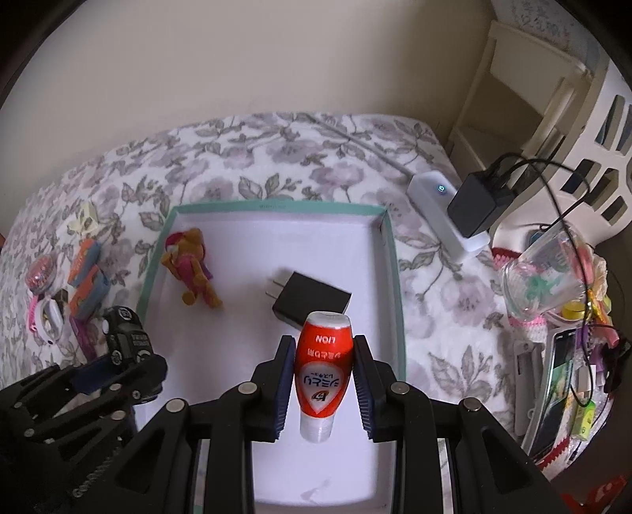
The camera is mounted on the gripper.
What depth would a depth sensor at the camera report for the white power strip seen at <446, 222>? Measure in cm. Leave out the unit.

23.3

is the spot at pixel <389, 422> nearer to camera compared to the spot at pixel <520, 273>
Write 1 for yes and 0 for no.

1

distance camera the spot at pixel <408, 271>
Measure in cm. Leave out the unit.

23.4

Let me check the distance from the white power strip seen at <446, 222> to the spot at pixel <317, 109>. Measure in cm. Leave out the unit.

31.7

